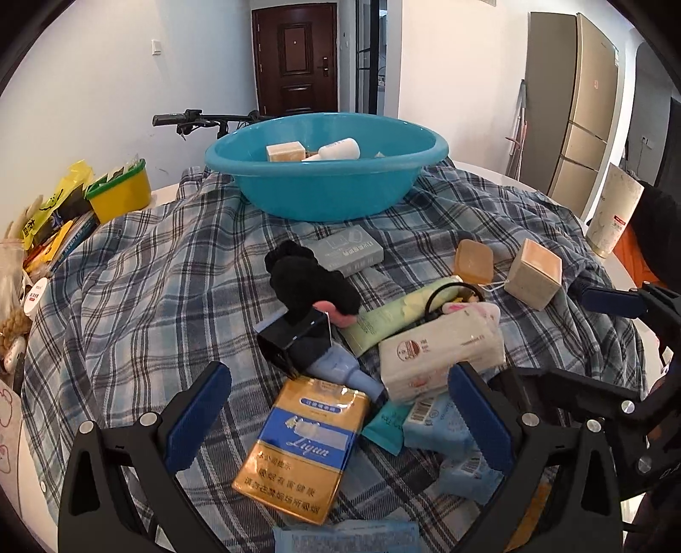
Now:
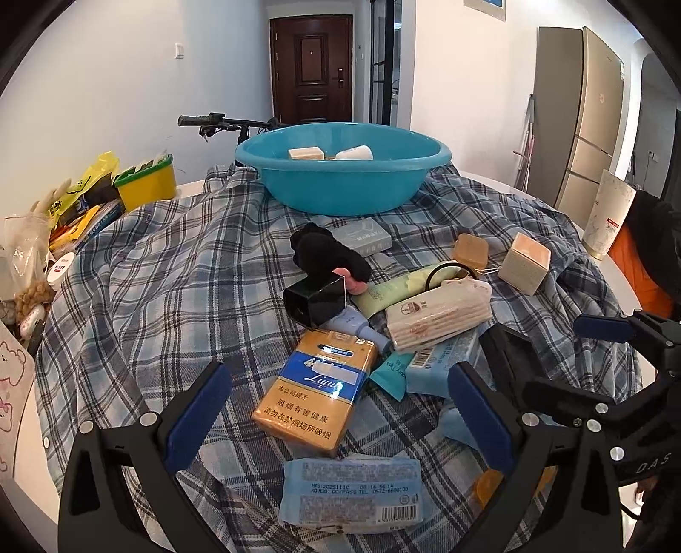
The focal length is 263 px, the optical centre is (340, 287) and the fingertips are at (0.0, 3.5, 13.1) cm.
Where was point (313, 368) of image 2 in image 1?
[296, 429]
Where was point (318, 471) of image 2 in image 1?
[308, 543]
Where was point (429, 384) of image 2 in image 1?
[430, 440]
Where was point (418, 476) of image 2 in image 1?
[416, 538]
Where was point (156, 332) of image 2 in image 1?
[126, 380]
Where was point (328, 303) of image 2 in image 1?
[311, 338]
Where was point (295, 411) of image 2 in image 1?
[278, 483]
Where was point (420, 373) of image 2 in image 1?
[420, 430]
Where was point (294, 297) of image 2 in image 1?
[268, 344]
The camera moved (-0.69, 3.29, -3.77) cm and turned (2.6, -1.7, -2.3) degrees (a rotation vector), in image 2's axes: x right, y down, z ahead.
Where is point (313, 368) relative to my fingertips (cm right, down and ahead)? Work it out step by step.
Match in image 1: (296, 429)
Lens distortion: too large to triangulate
Estimated depth: about 16.7 cm
Right of the camera: about -1.7 cm
Down from the camera: about 5.4 cm
Offset = (right, down, depth) - fingertips = (-1.7, 5.4, 16.7) - (0.0, 3.5, 13.1) = (-1.7, 1.9, 3.6) cm
Between the fingers? no
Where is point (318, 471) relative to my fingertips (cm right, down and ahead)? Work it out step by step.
Match in image 1: (308, 543)
Lens distortion: too large to triangulate
Estimated depth: about 11.6 cm
Right of the camera: about -1.2 cm
Down from the camera: about 9.9 cm
Offset = (right, down, depth) - fingertips = (-1.2, 9.9, 11.6) - (0.0, 3.5, 13.1) = (-1.2, 6.4, -1.5) cm
Between the fingers? no
